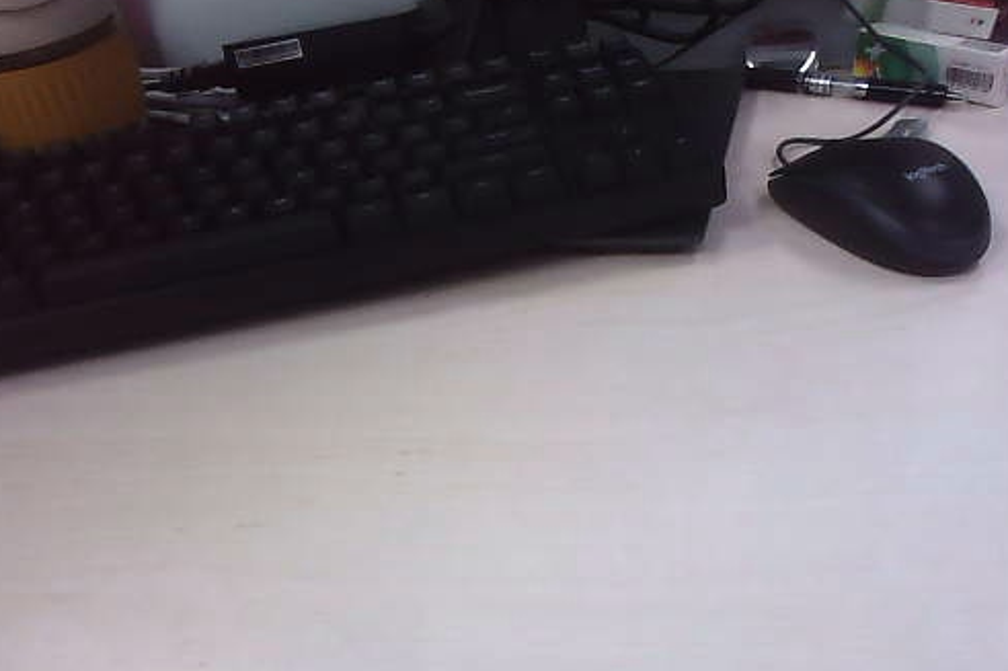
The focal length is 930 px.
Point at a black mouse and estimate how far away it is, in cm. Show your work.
Position in the image: (885, 206)
Endpoints: (806, 154), (988, 245)
Span in the image = √((988 − 806)² + (245 − 154)²) = 203 px
True span ≈ 8.9 cm
Distance = focal length × true span / span in the image = 930 × 8.9 / 203 = 40.8 cm
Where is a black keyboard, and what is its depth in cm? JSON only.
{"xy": [313, 173], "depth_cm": 41.1}
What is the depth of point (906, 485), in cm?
29.2
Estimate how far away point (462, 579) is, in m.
0.277
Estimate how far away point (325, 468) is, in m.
0.322
